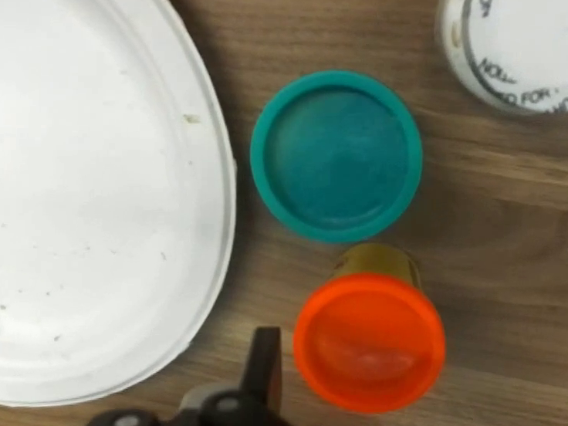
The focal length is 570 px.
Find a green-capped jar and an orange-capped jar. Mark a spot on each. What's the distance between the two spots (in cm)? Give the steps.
Green-capped jar: at (336, 156), depth ≈ 16.8 cm
Orange-capped jar: at (366, 345), depth ≈ 17.6 cm
Gap in the image plane ≈ 5.8 cm
Depth gap = 17.6 - 16.8 = 0.8 cm
Distance = sqrt(gap in the image plane^2 + depth gap^2) = sqrt(5.8^2 + 0.8^2) = 5.9 cm
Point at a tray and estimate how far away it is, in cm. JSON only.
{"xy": [32, 181], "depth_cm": 23.8}
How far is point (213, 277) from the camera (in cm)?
22.7
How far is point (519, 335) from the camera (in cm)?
24.0
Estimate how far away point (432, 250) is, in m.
0.230
